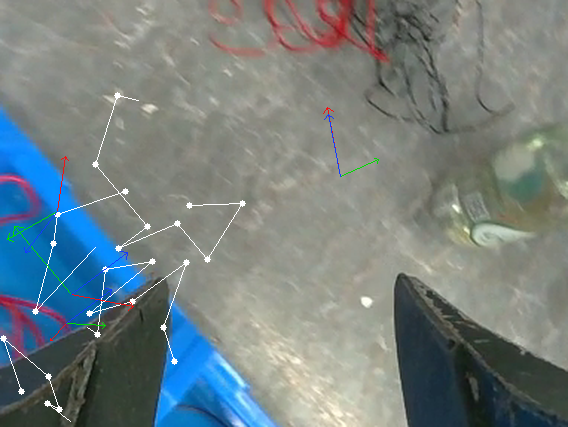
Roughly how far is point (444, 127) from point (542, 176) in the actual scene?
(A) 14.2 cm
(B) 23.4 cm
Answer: (A)
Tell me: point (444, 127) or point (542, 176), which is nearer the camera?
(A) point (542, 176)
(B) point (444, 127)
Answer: (A)
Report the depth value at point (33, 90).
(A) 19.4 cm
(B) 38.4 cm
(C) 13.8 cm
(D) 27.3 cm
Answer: (B)
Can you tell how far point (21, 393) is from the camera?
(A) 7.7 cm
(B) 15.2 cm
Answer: (A)
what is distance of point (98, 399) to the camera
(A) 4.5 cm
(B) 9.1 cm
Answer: (B)
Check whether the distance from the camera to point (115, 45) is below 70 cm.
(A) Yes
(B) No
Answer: (A)
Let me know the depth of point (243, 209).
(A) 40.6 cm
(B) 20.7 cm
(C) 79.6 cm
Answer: (A)
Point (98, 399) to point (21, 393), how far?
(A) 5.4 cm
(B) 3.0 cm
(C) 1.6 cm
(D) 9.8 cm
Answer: (C)
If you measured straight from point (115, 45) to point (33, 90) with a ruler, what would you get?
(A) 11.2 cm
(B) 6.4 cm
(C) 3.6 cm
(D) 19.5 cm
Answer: (B)
